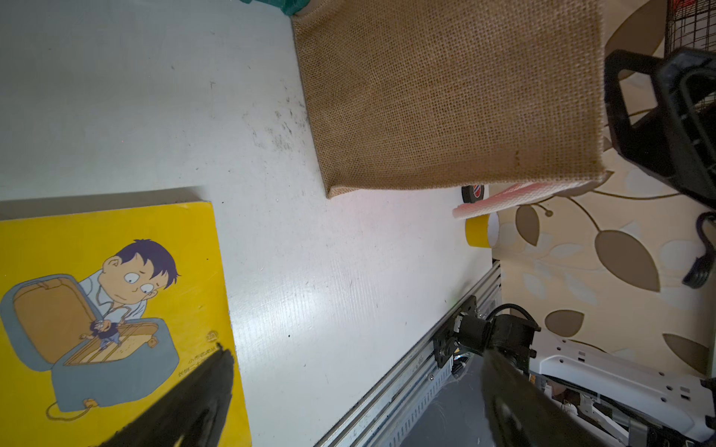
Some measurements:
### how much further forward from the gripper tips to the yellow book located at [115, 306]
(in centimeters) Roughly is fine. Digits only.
7

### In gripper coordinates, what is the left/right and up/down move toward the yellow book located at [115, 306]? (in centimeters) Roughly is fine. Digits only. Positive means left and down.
(17, 4)

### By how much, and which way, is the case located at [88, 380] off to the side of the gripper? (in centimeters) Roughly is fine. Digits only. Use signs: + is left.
18

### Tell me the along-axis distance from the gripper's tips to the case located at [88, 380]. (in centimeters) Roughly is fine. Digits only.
4

